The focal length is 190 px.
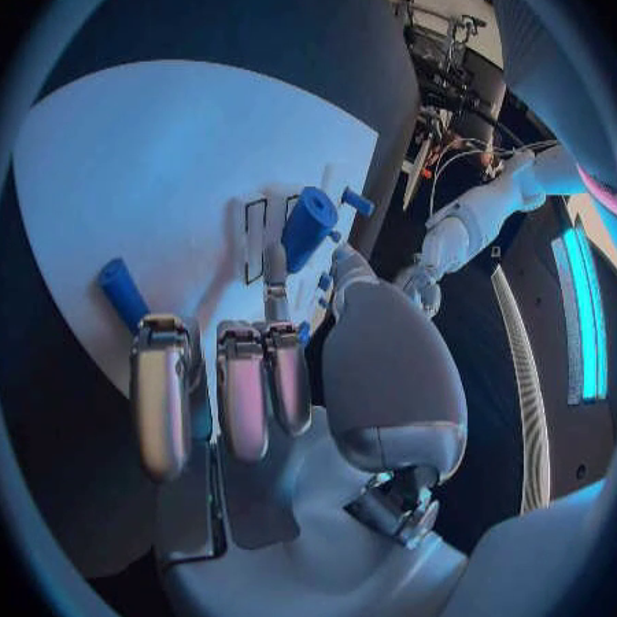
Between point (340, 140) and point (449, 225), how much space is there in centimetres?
32.5

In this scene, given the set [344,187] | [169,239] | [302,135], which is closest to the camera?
[169,239]

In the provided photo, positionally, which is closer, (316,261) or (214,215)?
(214,215)

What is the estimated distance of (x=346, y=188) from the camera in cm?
23.0

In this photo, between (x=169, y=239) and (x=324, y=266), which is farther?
(x=324, y=266)

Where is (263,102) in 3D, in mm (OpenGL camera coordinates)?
(-29, 105, -87)

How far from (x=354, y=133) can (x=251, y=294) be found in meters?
0.202

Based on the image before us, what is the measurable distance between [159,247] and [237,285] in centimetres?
7.6

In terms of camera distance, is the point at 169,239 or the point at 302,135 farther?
the point at 302,135

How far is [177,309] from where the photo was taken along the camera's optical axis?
10.8cm

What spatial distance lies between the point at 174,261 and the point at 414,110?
0.663 meters

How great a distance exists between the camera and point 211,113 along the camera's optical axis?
68 millimetres

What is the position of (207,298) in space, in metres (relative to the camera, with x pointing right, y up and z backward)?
(-0.077, 0.006, -0.129)

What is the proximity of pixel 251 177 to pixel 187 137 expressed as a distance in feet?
0.169

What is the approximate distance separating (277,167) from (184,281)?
0.095 meters

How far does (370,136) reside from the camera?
23.0 cm

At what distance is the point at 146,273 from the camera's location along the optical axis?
0.258 ft

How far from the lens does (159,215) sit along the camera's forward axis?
0.073 m

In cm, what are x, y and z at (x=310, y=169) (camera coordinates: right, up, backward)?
(0.2, 10.7, -15.8)

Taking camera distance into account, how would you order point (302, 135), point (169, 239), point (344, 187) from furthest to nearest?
point (344, 187) → point (302, 135) → point (169, 239)

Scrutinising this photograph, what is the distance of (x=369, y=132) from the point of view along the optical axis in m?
0.220

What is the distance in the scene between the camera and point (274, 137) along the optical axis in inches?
4.29

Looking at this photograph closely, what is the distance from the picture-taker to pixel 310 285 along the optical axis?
0.294 meters
